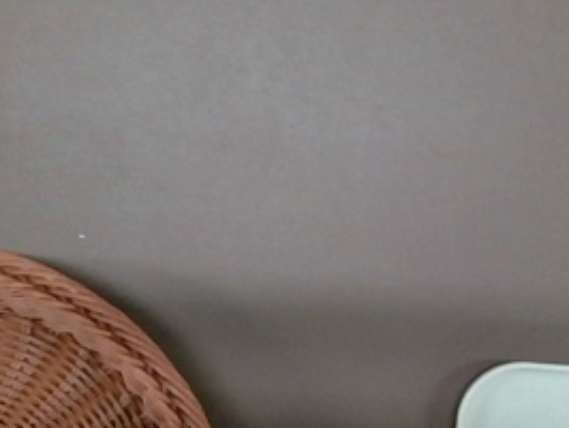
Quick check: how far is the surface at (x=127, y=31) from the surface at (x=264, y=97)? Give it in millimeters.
80 mm
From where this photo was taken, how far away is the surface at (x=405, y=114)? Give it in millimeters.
448 mm
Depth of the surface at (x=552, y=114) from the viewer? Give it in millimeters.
447 mm
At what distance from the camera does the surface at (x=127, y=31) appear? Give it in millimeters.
448 mm
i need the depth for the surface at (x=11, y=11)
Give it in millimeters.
449 mm
